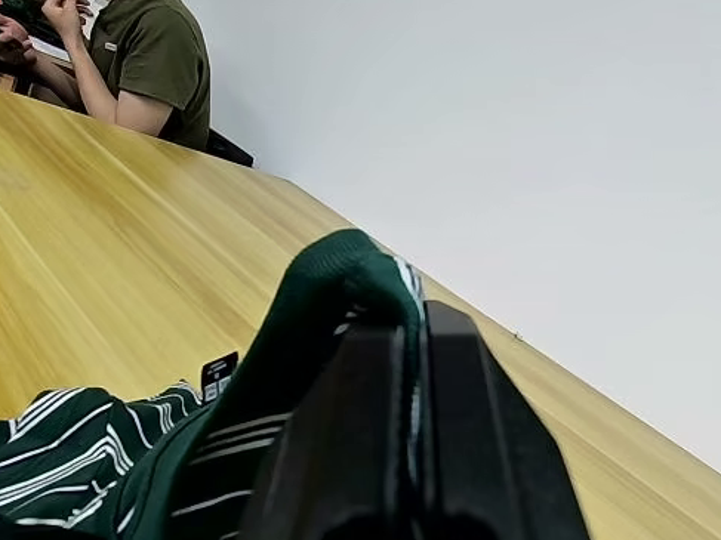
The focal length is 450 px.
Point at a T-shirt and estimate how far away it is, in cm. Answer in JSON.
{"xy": [147, 43], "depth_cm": 86.4}
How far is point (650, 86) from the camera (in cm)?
71.2
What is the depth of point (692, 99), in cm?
68.3
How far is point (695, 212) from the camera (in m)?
0.69
